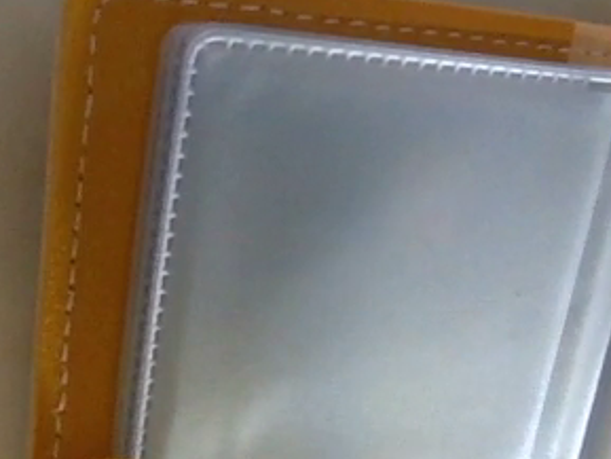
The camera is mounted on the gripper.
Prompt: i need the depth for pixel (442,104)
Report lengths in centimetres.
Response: 9.5 cm.

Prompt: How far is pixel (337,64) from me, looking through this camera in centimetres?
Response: 8.9 cm.

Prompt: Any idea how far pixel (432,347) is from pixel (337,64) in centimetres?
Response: 3.7 cm.

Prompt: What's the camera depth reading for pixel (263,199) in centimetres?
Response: 9.1 cm.

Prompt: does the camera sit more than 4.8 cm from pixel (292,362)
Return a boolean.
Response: True

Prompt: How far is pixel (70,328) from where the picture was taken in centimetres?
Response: 8.9 cm.

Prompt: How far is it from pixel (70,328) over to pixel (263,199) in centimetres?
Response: 2.5 cm.

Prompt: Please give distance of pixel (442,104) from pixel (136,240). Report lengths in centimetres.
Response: 3.7 cm.

